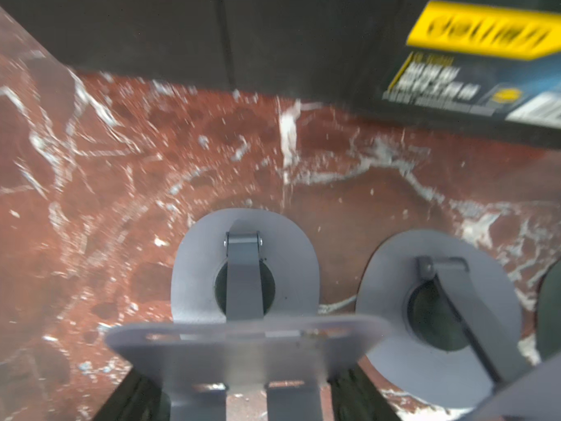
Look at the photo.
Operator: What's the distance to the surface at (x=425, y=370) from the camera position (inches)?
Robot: ~6.3 inches
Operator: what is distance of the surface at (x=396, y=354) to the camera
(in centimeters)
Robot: ~15.9 centimeters
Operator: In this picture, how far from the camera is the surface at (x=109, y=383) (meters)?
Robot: ~0.147 meters
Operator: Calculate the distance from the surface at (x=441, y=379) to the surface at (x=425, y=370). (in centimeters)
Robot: ~0.8 centimeters
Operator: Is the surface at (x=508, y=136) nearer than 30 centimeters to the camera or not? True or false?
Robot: True
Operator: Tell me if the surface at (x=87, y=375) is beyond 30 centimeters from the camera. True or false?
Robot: False
